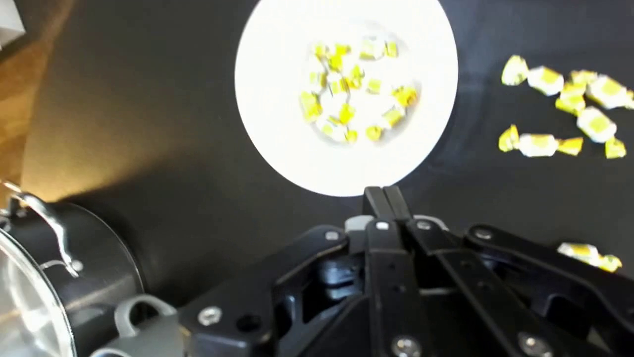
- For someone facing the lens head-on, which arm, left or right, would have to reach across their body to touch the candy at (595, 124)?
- right
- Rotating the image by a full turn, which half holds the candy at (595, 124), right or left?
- right
